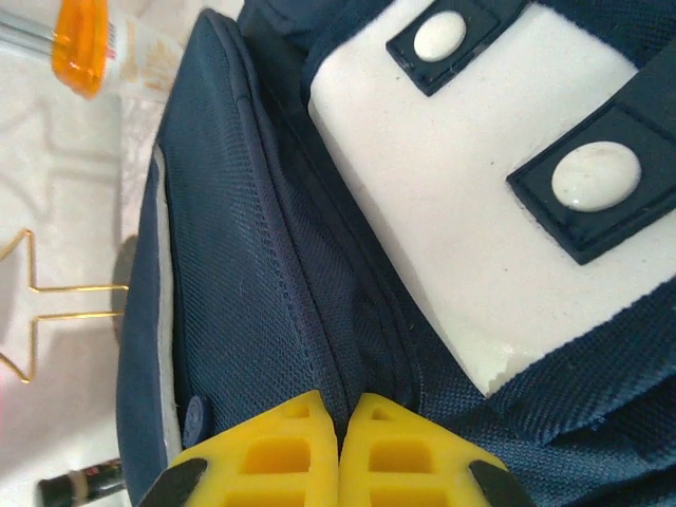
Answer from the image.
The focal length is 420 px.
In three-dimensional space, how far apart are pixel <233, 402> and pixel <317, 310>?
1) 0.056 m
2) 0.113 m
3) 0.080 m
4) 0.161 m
1
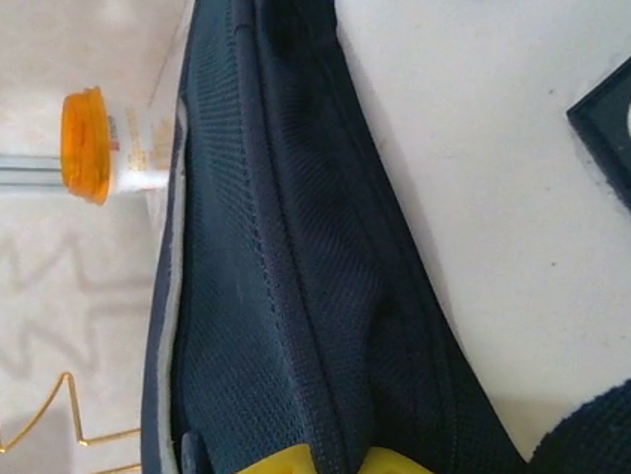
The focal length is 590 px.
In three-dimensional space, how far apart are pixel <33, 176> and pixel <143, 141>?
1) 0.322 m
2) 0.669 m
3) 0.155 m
1
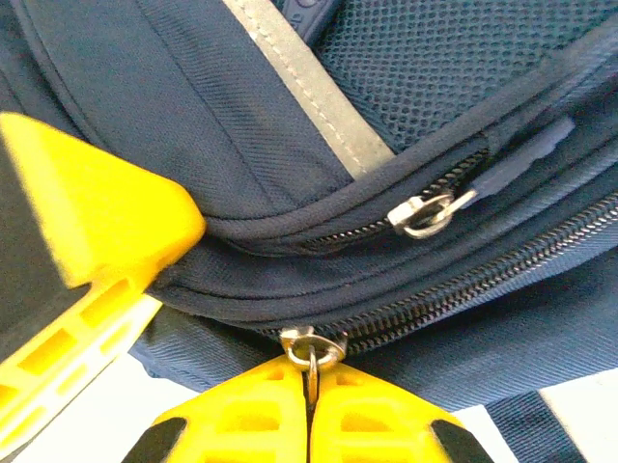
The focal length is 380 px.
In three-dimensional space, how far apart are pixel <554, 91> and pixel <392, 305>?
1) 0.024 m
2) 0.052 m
2
